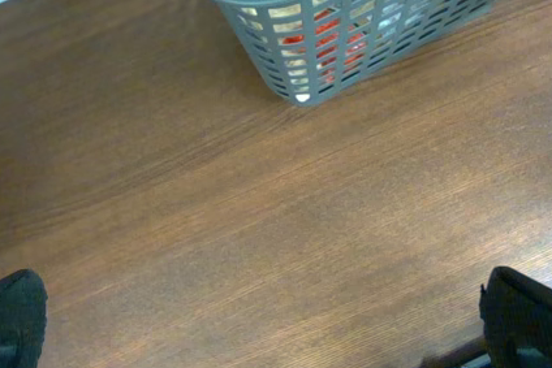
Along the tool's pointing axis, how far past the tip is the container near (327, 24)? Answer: 30.8 cm
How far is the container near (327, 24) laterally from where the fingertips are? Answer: 4.3 cm to the right
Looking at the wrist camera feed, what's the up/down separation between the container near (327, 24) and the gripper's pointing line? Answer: 0.3 cm up
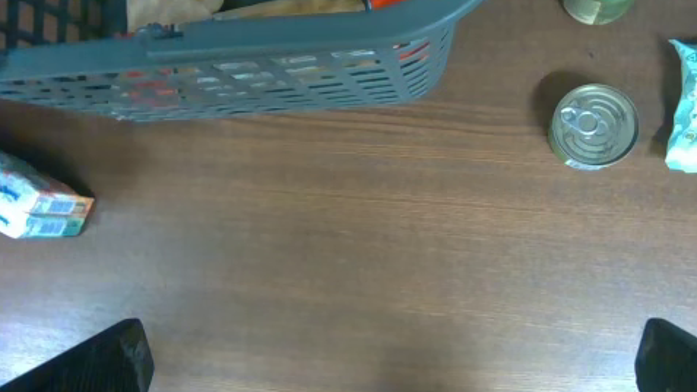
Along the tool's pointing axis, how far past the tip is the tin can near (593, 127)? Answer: 33.5 cm
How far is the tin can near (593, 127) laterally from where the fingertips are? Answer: 17.7 cm to the right
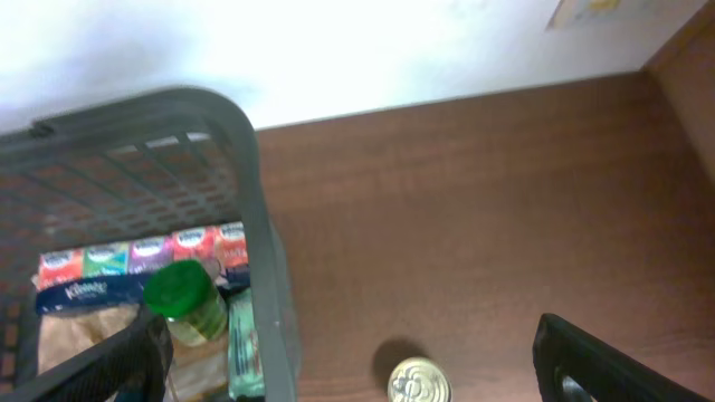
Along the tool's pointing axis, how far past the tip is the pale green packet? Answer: 19.9 cm
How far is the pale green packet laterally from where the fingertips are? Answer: 11.7 cm to the left
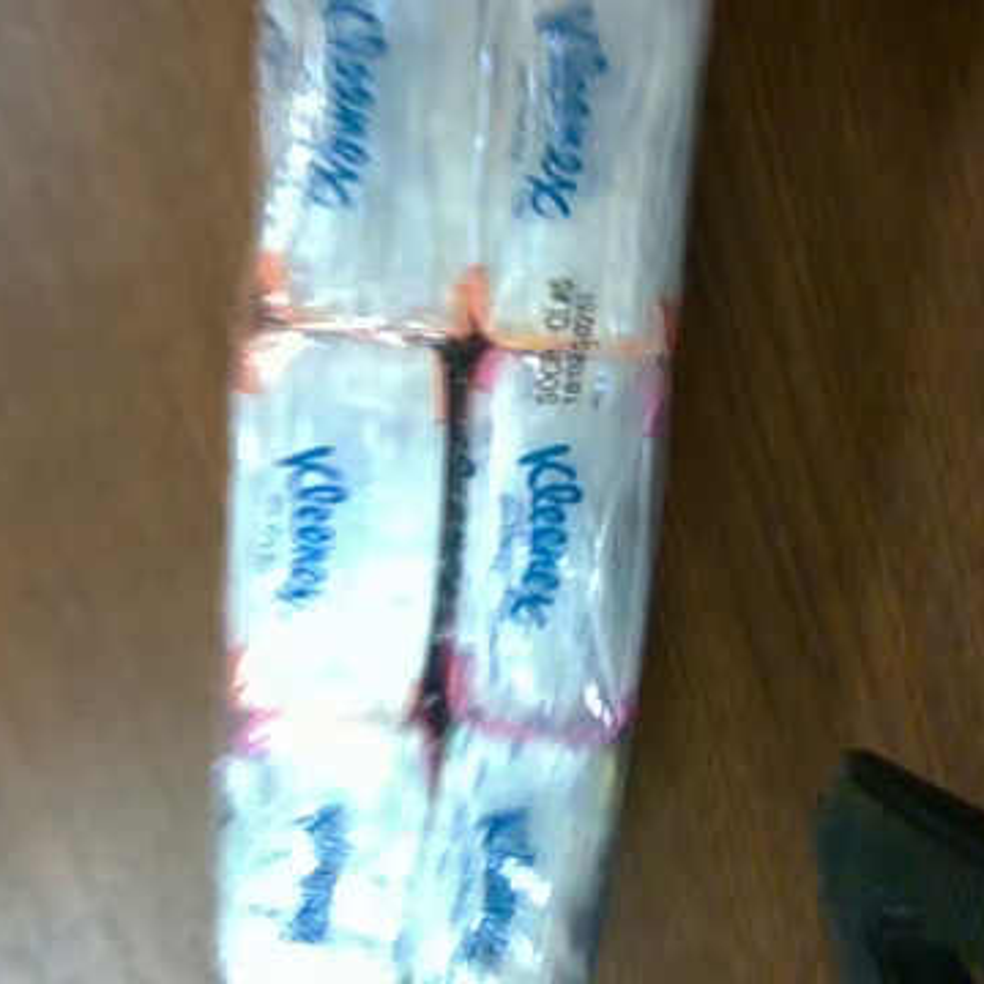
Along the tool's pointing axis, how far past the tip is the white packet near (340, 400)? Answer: 4.4 cm
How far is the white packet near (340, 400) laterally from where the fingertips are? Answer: 0.5 cm to the left
